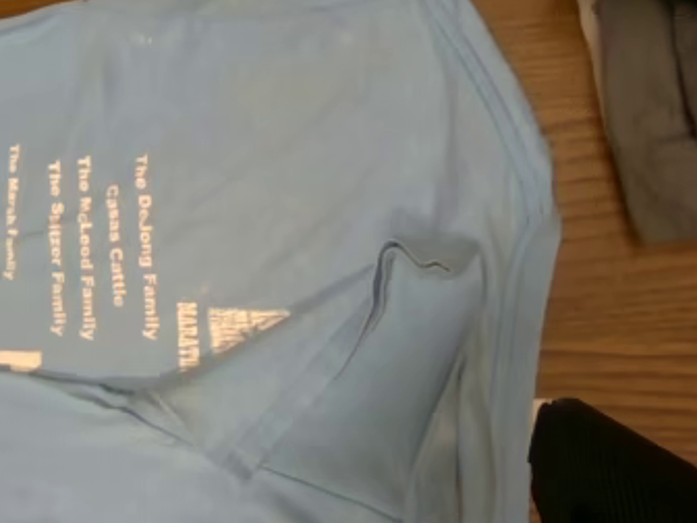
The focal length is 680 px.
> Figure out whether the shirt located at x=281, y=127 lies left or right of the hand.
Right.
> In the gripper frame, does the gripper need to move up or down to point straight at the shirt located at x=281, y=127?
Down.
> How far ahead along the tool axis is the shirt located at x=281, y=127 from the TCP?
30.6 centimetres.
